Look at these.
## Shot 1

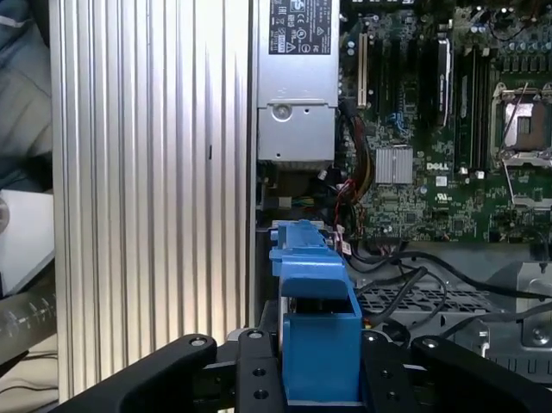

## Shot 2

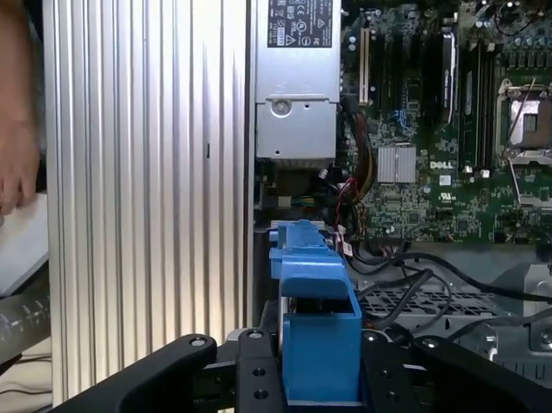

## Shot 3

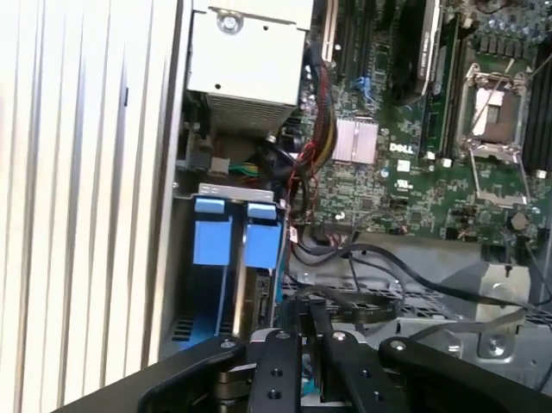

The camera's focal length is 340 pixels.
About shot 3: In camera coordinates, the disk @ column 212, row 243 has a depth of 8 in.
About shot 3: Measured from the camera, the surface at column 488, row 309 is 12 in away.
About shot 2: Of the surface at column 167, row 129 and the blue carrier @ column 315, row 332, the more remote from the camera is the surface at column 167, row 129.
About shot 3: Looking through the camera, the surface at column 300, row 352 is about 4 in away.
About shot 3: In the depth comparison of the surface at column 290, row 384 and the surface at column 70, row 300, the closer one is the surface at column 290, row 384.
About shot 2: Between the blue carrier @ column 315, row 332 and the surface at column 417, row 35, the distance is 16 in.
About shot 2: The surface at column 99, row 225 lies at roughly 17 in from the camera.
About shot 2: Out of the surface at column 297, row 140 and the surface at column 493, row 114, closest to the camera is the surface at column 297, row 140.
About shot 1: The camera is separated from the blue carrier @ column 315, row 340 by 4 in.
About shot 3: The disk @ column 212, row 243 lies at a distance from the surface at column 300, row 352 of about 5 in.
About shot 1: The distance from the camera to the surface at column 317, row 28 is 11 in.
